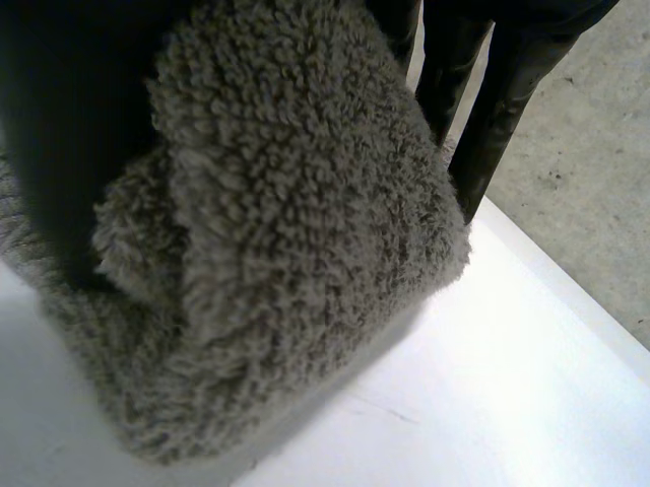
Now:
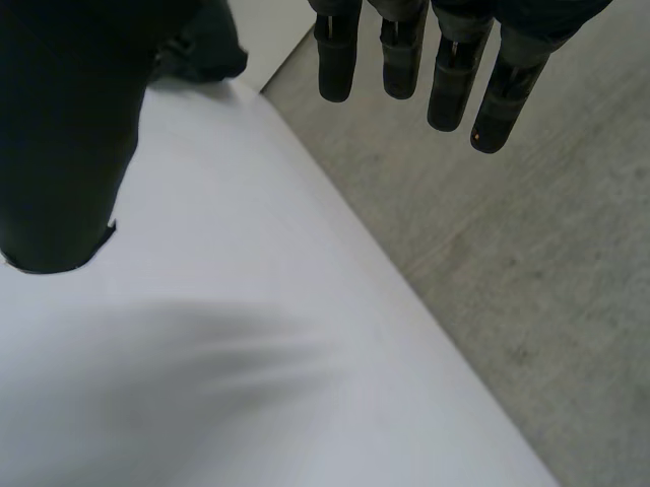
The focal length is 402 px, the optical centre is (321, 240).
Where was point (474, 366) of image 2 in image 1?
[500, 204]
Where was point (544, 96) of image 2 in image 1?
out of view
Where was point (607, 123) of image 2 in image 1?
out of view
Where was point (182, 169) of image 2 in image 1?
out of view
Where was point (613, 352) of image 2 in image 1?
out of view
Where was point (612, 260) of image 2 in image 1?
out of view
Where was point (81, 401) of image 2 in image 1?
out of view
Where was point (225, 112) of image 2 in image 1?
out of view
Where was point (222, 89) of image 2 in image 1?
out of view
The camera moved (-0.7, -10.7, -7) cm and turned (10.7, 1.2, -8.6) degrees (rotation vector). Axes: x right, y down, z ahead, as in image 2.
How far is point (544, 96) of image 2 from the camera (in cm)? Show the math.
Match in image 1: out of view, so can't triangulate
Depth ≈ 61.8 cm
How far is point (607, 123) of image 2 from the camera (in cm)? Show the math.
Match in image 1: out of view, so can't triangulate
Depth ≈ 56.7 cm
